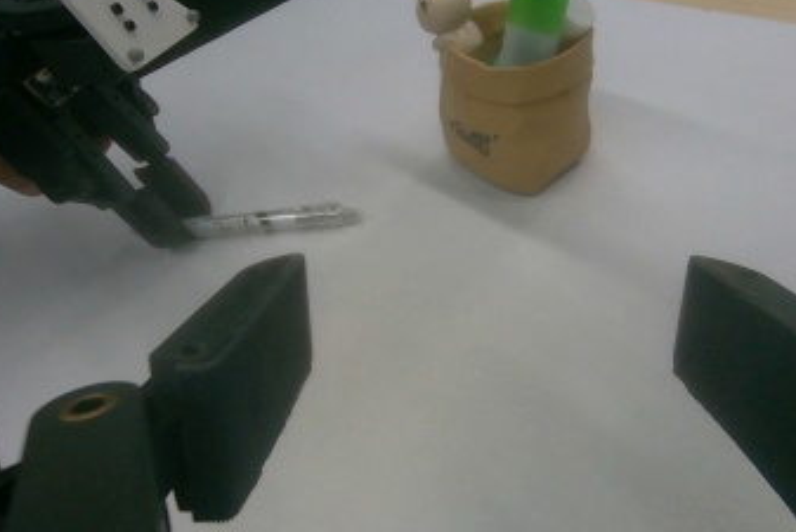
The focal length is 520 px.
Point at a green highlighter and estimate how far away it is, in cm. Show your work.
Pixel: (525, 50)
Edges: (511, 9), (562, 21)
Apparent span = sqrt((562 - 511)^2 + (21 - 9)^2) = 52 px
True span: about 2.2 cm
Depth = focal length * true span / apparent span = 520 * 2.2 / 52 = 22.0 cm
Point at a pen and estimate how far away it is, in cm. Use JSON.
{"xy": [322, 216], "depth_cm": 29.1}
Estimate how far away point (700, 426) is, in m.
0.185
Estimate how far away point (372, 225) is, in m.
0.287
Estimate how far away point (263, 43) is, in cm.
48.3
